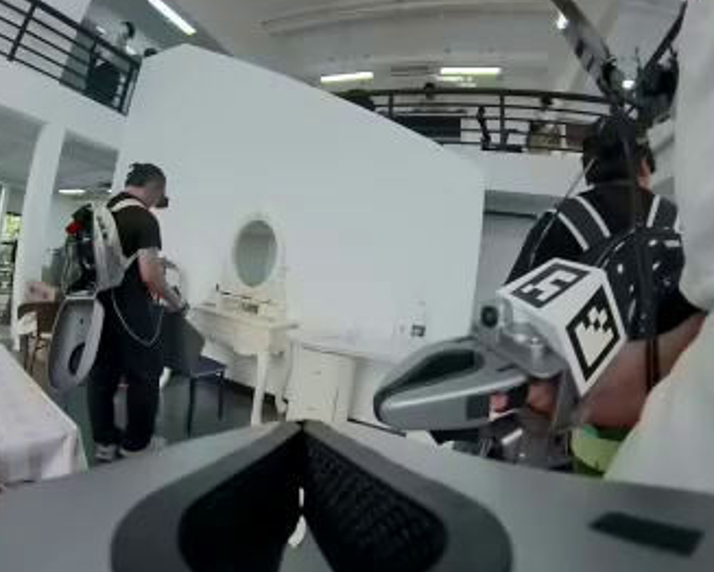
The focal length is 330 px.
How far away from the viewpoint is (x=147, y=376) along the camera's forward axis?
147.2 cm

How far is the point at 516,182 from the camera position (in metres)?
3.217

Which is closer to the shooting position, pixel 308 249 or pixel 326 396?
pixel 326 396

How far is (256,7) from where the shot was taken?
4.791 meters

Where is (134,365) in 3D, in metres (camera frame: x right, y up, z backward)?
(-1.108, -0.425, -1.418)

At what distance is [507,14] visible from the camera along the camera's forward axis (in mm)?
4440

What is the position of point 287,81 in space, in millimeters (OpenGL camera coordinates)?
(-587, 1852, -2613)

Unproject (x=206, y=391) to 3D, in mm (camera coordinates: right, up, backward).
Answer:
(-1320, -973, -2693)

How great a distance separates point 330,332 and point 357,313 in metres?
0.245

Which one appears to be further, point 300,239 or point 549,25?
point 549,25

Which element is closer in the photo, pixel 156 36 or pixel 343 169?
pixel 343 169

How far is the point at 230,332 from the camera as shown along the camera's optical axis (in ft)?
7.576

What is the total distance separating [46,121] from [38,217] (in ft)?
3.412

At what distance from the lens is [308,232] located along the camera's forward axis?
2.578m

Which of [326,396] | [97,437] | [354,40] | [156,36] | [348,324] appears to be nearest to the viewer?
[97,437]

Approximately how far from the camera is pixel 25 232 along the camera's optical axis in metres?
2.283

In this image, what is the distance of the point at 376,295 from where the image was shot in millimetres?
2446

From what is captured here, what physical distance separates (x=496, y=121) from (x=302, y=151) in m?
3.017

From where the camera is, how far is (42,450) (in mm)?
436

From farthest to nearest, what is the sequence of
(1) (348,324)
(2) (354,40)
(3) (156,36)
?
(2) (354,40)
(3) (156,36)
(1) (348,324)

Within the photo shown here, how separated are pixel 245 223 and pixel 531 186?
2.840m

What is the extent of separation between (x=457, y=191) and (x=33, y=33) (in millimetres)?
4388

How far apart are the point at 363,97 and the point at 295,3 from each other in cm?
288.4
